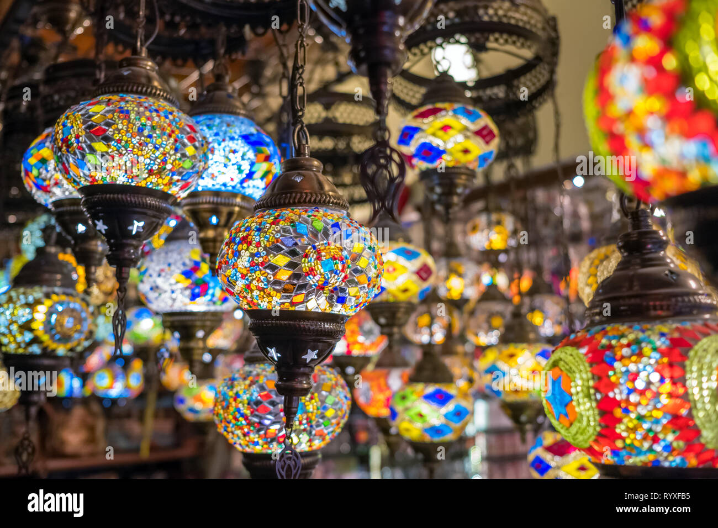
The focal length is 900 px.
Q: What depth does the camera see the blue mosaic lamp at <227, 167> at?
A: 43.7 inches
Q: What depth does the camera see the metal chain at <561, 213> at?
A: 49.8 inches
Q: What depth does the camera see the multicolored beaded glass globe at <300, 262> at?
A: 34.2 inches
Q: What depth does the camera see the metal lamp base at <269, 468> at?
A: 42.9 inches
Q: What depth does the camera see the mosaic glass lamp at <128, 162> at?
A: 37.0 inches
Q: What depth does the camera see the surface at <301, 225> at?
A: 34.8 inches
